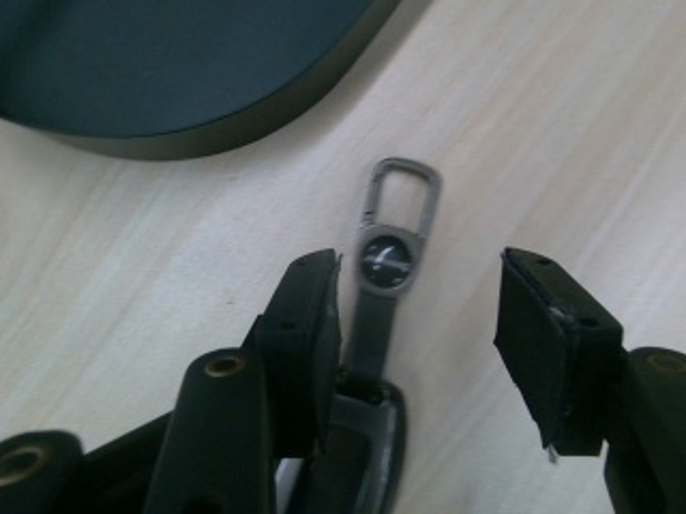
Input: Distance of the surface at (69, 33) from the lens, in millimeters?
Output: 143 mm
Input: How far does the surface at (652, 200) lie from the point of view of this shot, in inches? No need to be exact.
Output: 6 in
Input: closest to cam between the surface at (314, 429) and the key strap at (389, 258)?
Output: The surface at (314, 429)
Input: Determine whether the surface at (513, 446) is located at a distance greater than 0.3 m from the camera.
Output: No
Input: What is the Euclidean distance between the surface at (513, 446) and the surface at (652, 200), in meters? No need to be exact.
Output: 0.09 m
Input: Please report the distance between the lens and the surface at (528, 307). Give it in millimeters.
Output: 84 mm
